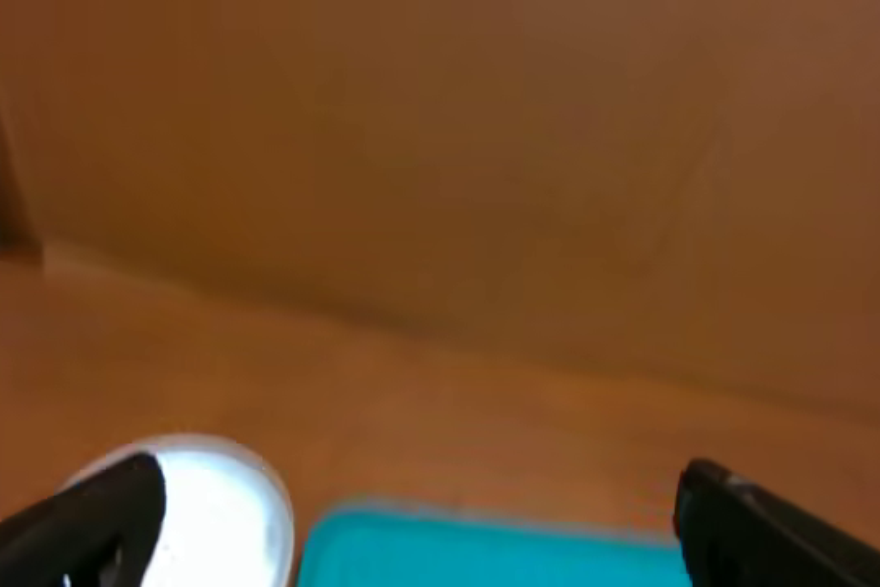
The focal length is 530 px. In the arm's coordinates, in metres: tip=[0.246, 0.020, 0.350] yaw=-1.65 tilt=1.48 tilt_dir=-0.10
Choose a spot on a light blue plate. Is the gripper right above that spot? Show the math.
Light blue plate: pixel (377, 547)
Where the gripper would land: below the picture
Offset right in the picture ≈ 0.046 m
Offset up in the picture ≈ 0.222 m
Picture right, in the arm's axes = (cos(yaw), sin(yaw)) = (cos(-1.65), sin(-1.65)) = (-0.079, -0.997)
Picture up, in the arm's axes = (-sin(yaw), cos(yaw)) = (0.997, -0.079)
Move = offset right × picture right + offset up × picture up = 0.046 × (-0.079, -0.997) + 0.222 × (0.997, -0.079) = (0.218, -0.063) m
Goal = tip + move = (0.246, 0.020) + (0.218, -0.063) = (0.464, -0.043) m
Distance to move = √(0.218² + (-0.063)²) = 0.227 m
Lined up (within 0.02 m)? 0.227 ≥ 0.02, so no
